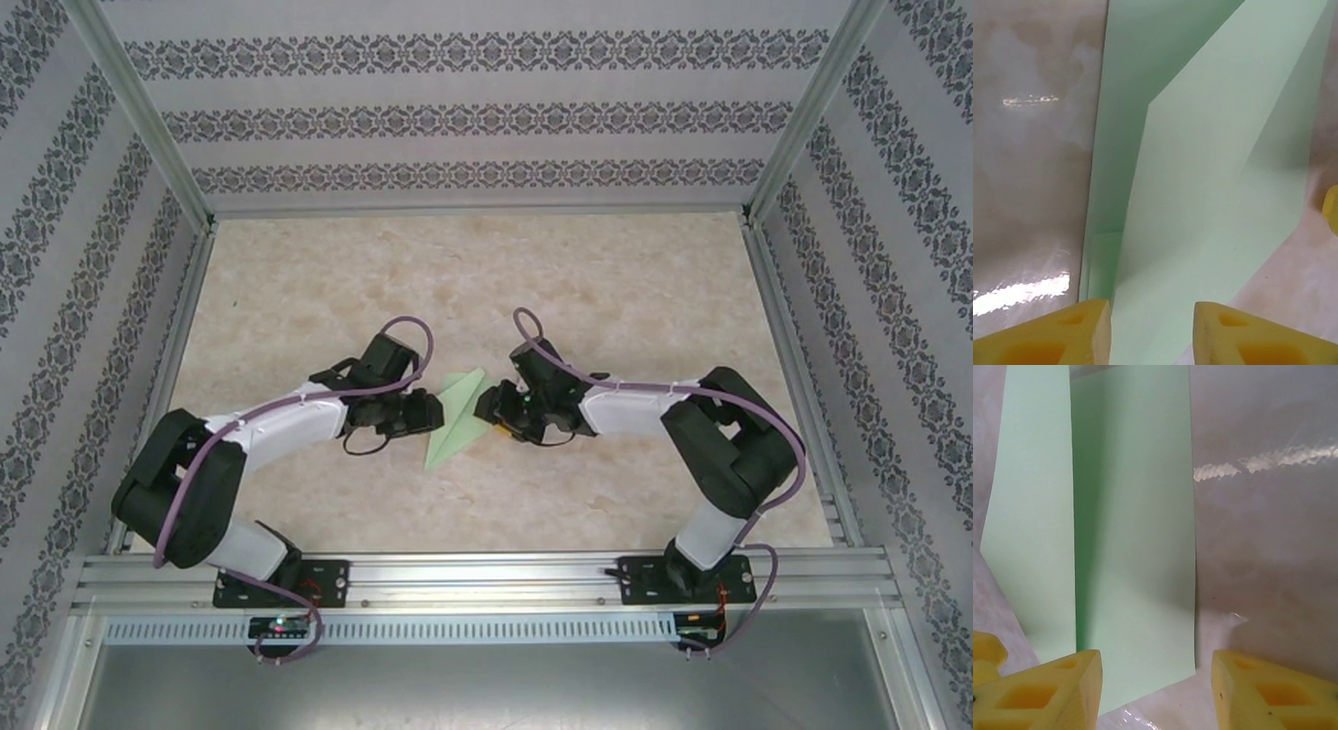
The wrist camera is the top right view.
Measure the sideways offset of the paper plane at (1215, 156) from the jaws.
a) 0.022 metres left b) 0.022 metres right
b) 0.022 metres right
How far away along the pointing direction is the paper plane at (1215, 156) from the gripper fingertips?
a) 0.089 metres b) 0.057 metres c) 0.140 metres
b) 0.057 metres
